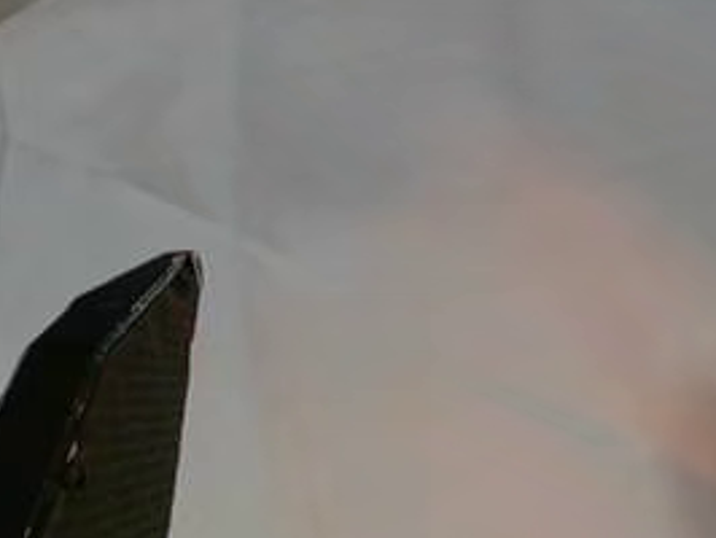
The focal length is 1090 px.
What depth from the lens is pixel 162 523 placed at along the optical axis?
3.93 inches

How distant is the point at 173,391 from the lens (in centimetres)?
10.2

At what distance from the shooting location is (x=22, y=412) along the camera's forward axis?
0.084m

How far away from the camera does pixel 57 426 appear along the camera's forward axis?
0.082 m

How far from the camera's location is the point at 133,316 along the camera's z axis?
0.094 metres

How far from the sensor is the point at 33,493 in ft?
0.255

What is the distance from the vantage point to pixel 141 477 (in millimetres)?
93
